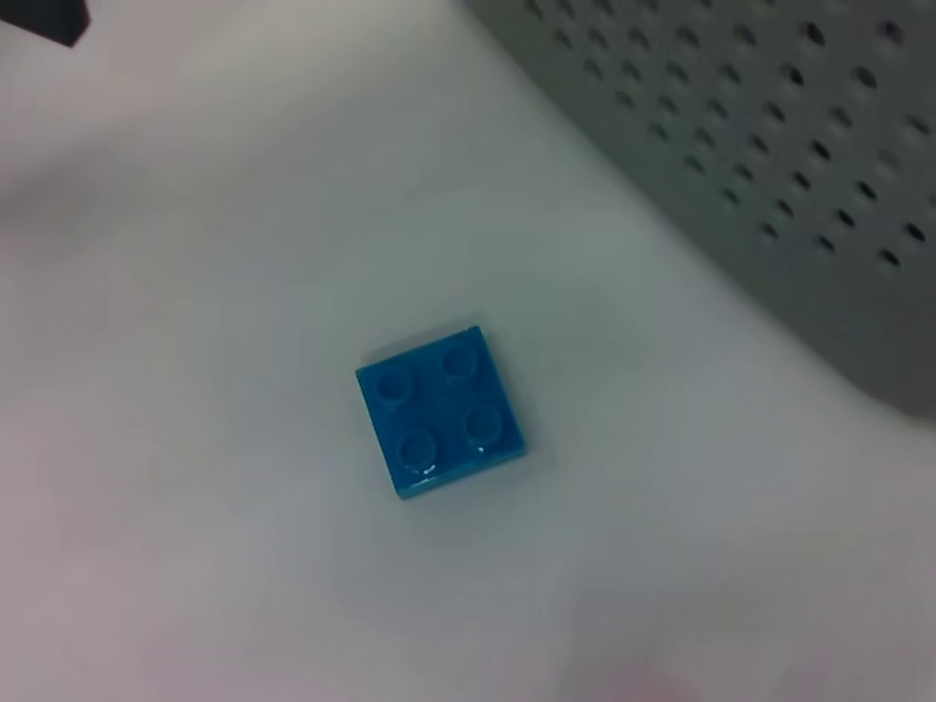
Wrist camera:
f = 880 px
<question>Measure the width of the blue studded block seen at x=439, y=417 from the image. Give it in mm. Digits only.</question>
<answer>32</answer>
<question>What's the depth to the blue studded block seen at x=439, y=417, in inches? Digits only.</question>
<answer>8.1</answer>
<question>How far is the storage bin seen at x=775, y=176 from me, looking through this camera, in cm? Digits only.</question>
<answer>17.0</answer>
